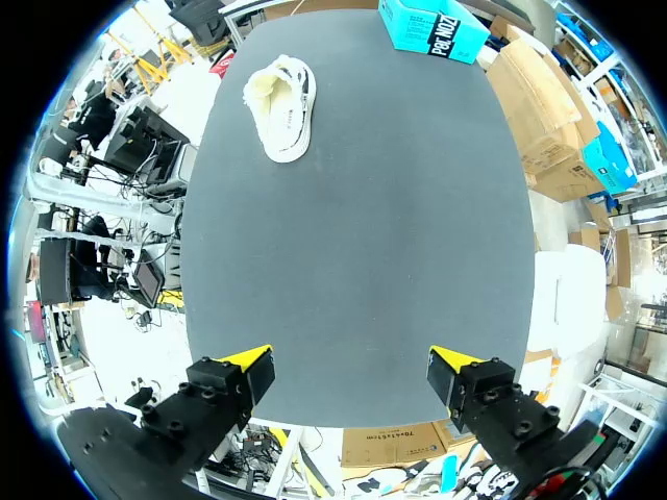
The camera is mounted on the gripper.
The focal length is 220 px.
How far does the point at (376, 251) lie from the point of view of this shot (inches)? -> The depth is 12.9 in.
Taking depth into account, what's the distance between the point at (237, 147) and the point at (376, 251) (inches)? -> The distance is about 12.9 in.
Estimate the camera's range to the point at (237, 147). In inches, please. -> Looks like 13.1 in.
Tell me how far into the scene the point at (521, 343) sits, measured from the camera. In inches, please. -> The depth is 12.5 in.
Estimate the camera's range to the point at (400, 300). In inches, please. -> Roughly 12.8 in.
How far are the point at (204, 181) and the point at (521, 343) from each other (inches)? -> My estimate is 27.7 in.
